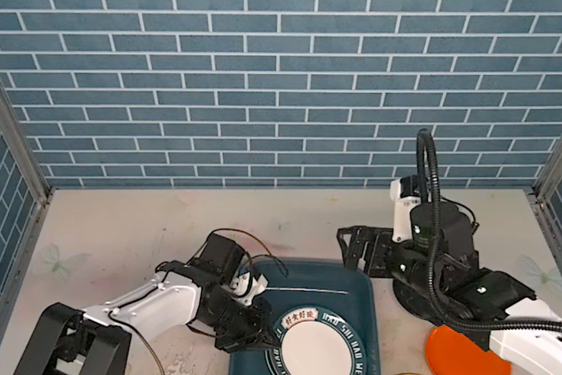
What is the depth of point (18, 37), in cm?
99.2
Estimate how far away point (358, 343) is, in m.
0.961
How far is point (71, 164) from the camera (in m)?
1.239
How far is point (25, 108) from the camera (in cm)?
112.4
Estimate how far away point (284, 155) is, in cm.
121.9
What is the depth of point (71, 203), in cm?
124.5
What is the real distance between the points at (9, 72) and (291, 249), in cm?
67.3
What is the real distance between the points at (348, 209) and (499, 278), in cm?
63.4
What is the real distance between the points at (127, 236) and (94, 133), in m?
0.241
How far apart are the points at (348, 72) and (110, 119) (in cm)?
51.6
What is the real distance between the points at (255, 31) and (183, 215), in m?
0.446
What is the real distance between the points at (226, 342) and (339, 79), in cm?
56.9
